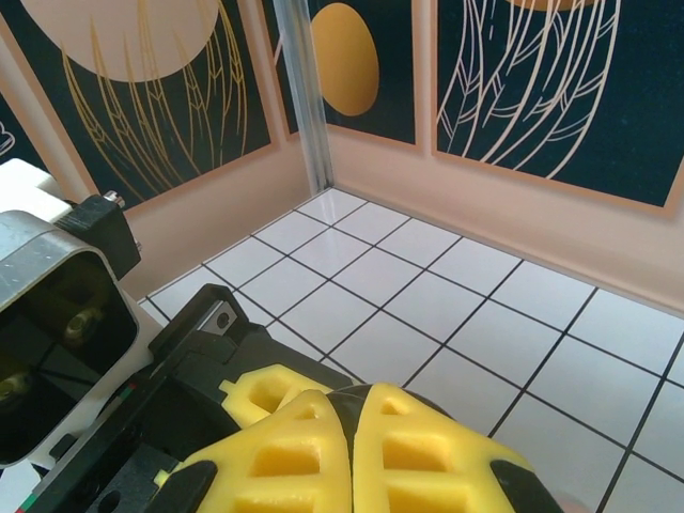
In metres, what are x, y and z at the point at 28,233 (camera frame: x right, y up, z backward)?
(-0.063, 0.006, -0.084)

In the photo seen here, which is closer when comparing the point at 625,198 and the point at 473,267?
the point at 625,198

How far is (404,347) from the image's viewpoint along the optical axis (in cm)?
50.8

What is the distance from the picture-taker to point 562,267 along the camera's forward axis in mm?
591

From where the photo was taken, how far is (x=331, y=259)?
0.665m

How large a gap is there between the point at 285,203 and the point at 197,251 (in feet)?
0.693

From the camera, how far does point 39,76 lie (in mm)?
520

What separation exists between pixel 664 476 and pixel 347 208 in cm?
57.0

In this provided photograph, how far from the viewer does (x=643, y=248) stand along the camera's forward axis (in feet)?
1.667

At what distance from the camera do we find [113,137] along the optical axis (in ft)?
1.977

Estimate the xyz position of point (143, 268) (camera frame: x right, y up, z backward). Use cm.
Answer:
(-32.5, -1.3, -69.1)

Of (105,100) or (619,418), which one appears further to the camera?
(105,100)

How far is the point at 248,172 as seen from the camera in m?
0.781

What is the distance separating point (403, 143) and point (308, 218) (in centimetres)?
21.2

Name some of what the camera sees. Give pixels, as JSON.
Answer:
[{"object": "clear corner post", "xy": [305, 96]}]

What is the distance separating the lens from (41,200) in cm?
10.7

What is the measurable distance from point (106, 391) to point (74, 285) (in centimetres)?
5.8

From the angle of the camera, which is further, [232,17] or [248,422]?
[232,17]
